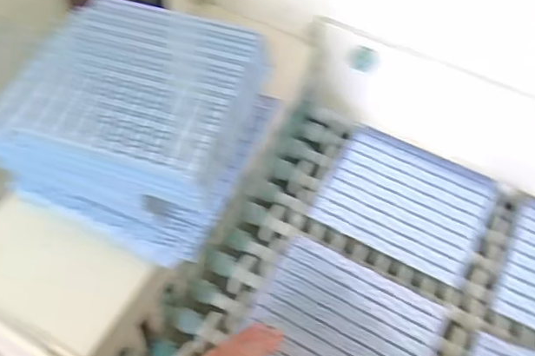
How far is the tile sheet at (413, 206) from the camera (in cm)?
60.3
